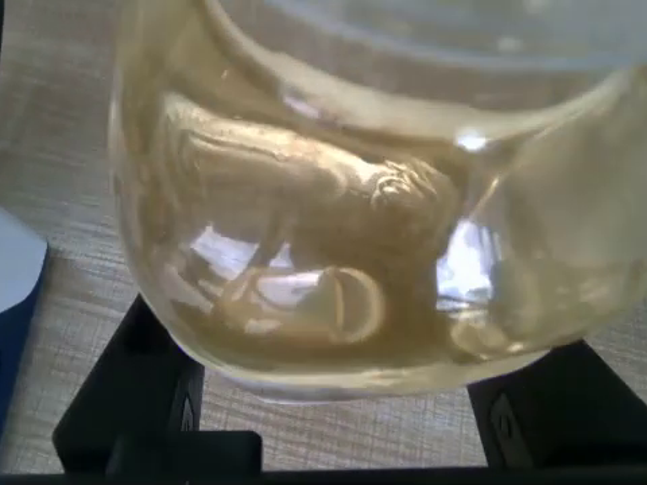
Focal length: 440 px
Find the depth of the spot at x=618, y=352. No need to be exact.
18cm

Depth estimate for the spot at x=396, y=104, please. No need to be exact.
20cm

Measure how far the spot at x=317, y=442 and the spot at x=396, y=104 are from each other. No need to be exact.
14cm

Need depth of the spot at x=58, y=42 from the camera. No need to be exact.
20cm

